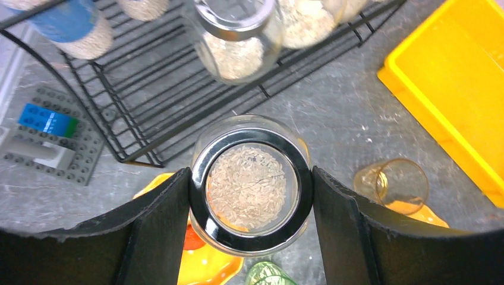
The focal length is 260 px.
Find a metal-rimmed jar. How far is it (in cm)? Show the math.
Position in the image: (251, 194)
Opposite edges: (251, 115), (251, 256)
Size in pixels = 256 - 115 = 141 px
True size ≈ 7.6 cm
Distance = focal length · true size / size in pixels = 260 · 7.6 / 141 = 14.0 cm
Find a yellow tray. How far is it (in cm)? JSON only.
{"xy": [441, 72], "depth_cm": 50.0}
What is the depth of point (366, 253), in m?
0.078
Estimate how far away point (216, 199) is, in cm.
13.4
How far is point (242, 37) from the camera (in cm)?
21.7
